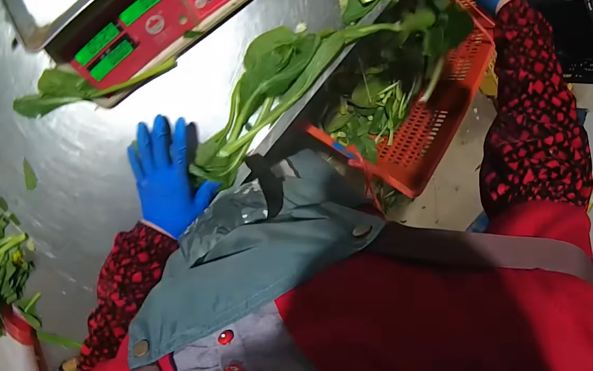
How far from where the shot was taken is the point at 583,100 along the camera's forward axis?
144.2 cm

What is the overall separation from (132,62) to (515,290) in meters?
0.455

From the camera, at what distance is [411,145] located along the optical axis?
81.8 centimetres

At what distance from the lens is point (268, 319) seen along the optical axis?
20.6 centimetres

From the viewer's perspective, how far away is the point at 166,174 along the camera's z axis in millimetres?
405

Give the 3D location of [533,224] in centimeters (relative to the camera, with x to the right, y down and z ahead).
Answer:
(16.9, 3.6, 18.9)

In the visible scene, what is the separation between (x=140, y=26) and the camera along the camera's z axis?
0.334 metres

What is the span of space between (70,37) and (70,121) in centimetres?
14.4

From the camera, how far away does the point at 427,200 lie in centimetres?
145.9

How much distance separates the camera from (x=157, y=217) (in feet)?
1.358

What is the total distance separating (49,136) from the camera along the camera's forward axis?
1.240ft

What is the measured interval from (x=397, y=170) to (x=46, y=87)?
77.1cm

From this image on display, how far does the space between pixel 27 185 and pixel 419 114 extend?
0.912 meters

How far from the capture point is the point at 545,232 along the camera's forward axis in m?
0.177

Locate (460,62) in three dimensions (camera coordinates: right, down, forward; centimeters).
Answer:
(45.4, -32.1, 76.3)

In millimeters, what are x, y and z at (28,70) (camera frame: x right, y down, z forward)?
(-405, -148, 340)

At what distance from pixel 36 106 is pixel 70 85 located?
3.89 inches
